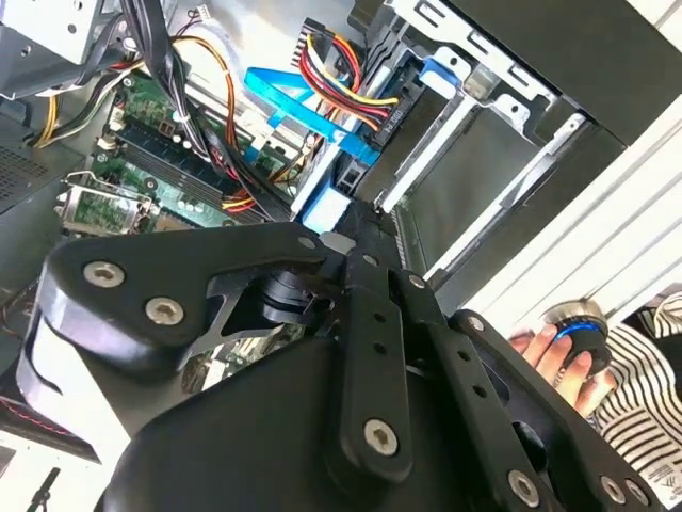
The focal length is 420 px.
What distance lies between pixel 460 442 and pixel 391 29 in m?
0.252

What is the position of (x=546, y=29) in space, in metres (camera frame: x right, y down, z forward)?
(0.078, -0.085, 0.158)

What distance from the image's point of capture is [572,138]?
0.605 ft

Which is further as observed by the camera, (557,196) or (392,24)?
(392,24)

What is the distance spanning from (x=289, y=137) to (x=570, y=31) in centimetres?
23.4

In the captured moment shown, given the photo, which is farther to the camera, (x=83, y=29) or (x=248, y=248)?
(x=83, y=29)

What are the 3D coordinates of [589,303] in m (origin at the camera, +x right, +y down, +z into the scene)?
(0.266, 0.052, 0.445)

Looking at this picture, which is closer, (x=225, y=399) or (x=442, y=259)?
(x=225, y=399)

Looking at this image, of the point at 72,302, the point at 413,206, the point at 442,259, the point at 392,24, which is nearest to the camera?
the point at 72,302

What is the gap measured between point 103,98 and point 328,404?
1.137 ft

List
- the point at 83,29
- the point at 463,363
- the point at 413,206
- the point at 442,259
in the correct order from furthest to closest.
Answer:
the point at 413,206 > the point at 442,259 > the point at 83,29 > the point at 463,363

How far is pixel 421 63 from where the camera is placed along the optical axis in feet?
0.619

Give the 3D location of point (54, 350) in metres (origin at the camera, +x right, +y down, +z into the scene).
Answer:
(-0.046, 0.015, 0.067)

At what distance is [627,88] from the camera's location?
16.9cm

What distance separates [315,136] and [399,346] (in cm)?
22.1

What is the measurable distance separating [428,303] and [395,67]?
124 mm

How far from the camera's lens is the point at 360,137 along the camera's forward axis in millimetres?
207

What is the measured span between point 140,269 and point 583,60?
17.7 cm

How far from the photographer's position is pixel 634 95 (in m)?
0.170

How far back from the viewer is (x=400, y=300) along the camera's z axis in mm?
120

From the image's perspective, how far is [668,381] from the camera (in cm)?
65.0

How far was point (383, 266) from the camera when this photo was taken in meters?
0.132

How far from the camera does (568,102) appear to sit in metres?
0.177
